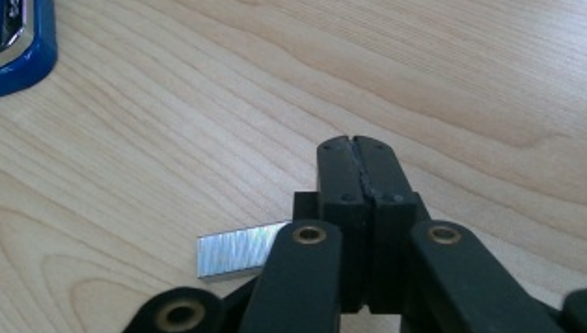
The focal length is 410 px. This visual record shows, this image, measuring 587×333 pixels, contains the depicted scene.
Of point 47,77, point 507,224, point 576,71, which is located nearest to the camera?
point 507,224

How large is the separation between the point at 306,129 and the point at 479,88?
0.216ft

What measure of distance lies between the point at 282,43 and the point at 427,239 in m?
0.119

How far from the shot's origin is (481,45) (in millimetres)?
154

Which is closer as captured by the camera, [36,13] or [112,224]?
[112,224]

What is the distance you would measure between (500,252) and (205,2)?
158mm

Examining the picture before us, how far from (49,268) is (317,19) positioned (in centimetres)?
13.5

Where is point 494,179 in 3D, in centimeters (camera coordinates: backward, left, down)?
(-12.7, -6.5, 0.4)

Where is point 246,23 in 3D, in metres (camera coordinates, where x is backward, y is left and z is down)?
(-0.175, 0.020, -0.062)

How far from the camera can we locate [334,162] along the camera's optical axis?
92 millimetres

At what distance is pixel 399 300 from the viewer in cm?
8.0

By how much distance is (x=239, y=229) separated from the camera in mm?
131

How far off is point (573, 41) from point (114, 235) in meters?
0.182

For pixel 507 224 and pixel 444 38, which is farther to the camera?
pixel 444 38

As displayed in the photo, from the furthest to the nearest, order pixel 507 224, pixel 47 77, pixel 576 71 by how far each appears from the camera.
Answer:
pixel 47 77 → pixel 576 71 → pixel 507 224

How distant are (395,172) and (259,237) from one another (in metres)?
0.050

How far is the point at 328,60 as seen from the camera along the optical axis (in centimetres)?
15.9

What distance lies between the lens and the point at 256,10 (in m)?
0.178

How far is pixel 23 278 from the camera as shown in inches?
5.25

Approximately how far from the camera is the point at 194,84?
162 millimetres

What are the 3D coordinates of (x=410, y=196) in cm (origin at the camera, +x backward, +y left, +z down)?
(-7.7, -2.3, 0.6)

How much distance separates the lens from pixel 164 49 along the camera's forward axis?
17.4 cm

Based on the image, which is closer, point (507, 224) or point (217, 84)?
point (507, 224)
